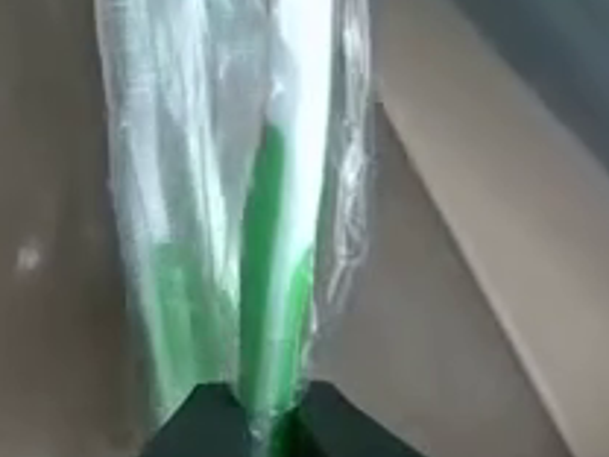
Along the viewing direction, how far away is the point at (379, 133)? The point at (379, 133) sits about 18.9 cm away.
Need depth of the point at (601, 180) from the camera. The point at (601, 180) sits about 21.0 cm away.
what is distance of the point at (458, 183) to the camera The point at (458, 183) sits about 19.5 cm away.
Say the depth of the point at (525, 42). Around 20.0 cm.
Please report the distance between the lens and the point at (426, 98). I'd say 19.2 cm.
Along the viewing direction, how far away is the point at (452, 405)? Roughly 19.6 cm.
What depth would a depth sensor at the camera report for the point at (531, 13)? It's roughly 20.0 cm from the lens.
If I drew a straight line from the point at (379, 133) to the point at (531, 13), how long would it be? It's about 4.1 cm.
